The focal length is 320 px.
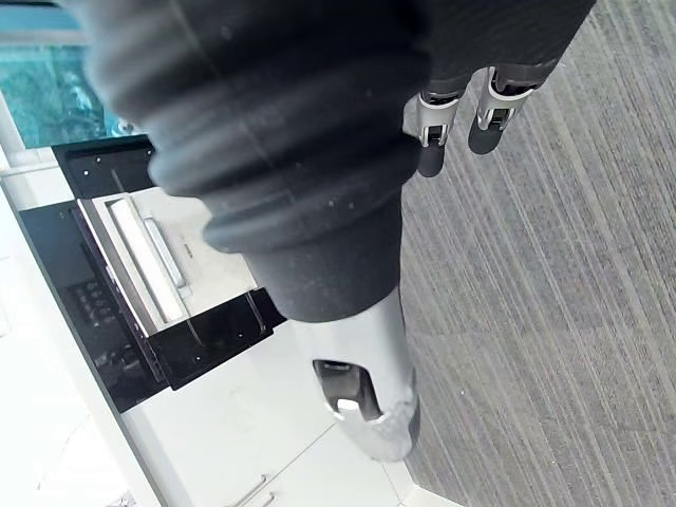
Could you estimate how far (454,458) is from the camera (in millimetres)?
873

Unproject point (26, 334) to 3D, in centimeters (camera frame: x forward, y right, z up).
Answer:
(73.3, -70.4, -15.8)

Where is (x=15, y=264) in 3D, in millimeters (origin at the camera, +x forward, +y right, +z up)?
(746, -744, 5)

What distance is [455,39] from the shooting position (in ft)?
0.221

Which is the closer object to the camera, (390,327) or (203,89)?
(203,89)

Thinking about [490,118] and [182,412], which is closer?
[490,118]

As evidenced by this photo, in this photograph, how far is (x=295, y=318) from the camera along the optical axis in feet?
0.241

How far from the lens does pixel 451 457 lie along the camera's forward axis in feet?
2.884

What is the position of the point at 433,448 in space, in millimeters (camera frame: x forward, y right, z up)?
(907, 296, -518)

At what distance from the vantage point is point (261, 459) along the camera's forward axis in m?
1.004

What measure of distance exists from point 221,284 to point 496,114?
0.727 meters

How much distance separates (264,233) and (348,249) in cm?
1.7

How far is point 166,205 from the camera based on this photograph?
2.409 feet

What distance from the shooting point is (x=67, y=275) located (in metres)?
0.806

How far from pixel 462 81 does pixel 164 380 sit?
3.295ft

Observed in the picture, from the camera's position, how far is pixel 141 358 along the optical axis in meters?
0.867

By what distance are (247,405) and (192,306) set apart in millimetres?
465

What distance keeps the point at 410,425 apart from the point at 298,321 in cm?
4.0

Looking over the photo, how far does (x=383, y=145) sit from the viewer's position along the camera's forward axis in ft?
0.195

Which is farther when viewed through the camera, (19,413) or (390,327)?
(19,413)

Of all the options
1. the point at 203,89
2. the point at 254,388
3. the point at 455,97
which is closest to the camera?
the point at 203,89

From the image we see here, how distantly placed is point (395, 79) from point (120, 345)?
1000mm

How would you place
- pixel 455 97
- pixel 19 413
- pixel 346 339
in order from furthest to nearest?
1. pixel 19 413
2. pixel 455 97
3. pixel 346 339
